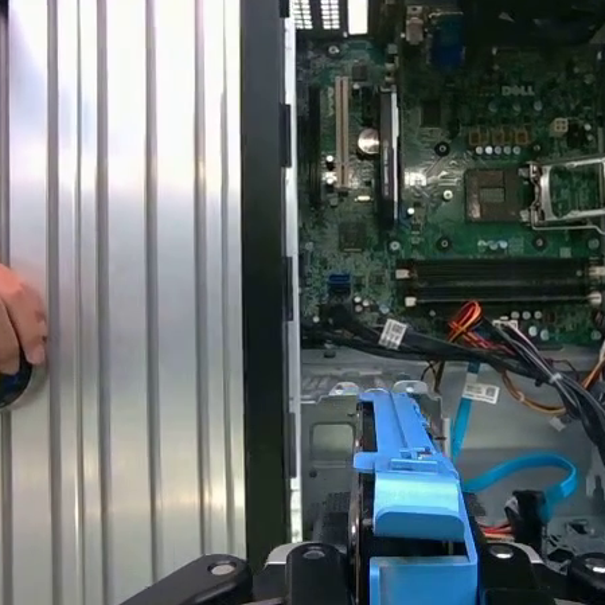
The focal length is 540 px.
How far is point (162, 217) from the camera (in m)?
0.432
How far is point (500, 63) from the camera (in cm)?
42.3
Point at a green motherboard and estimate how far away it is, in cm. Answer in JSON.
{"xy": [479, 118], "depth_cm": 42.1}
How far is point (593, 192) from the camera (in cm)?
41.8
